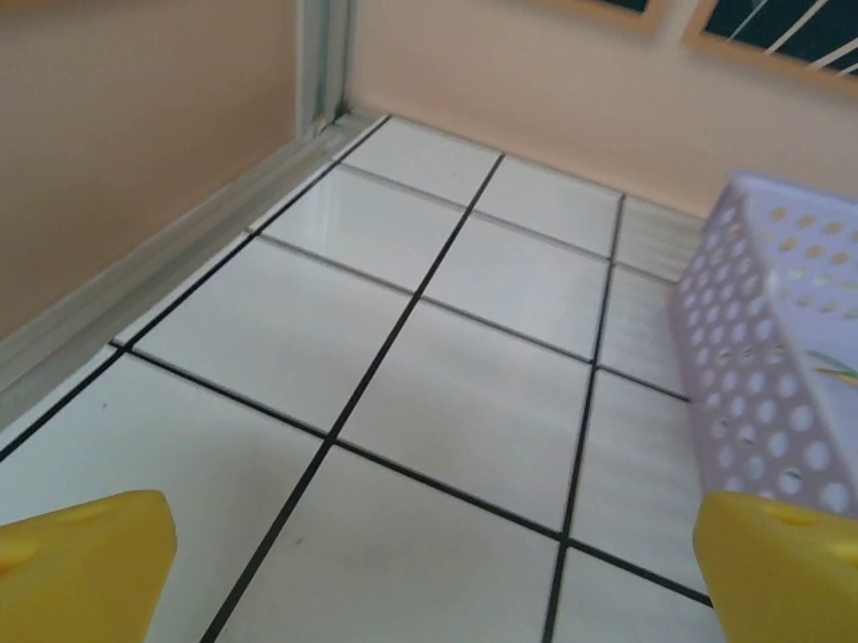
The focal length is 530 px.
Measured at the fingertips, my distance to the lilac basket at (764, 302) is 7.5 inches.
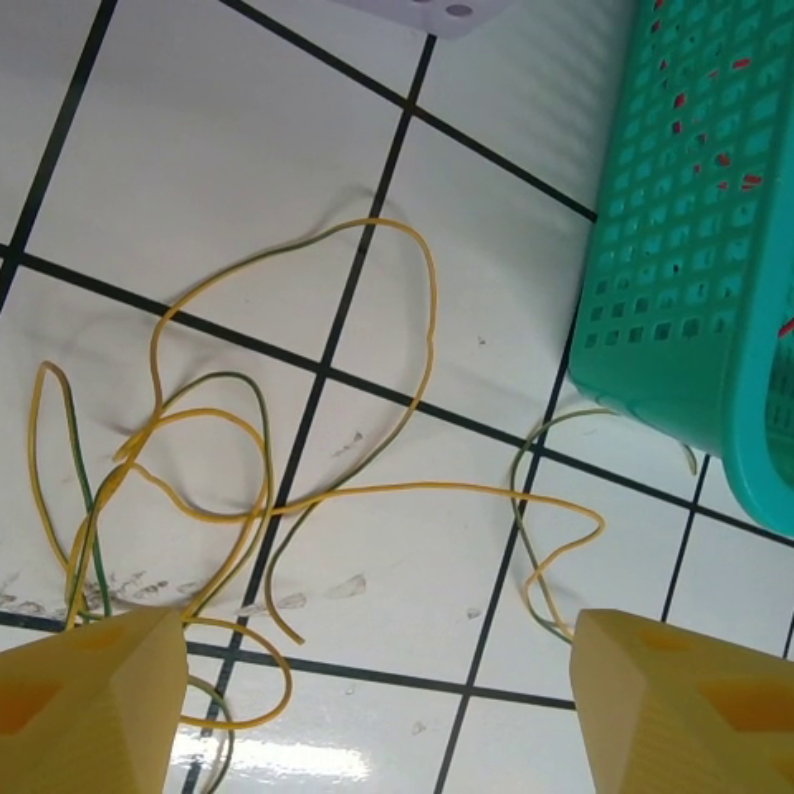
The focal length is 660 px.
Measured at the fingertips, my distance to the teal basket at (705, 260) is 6.5 inches.
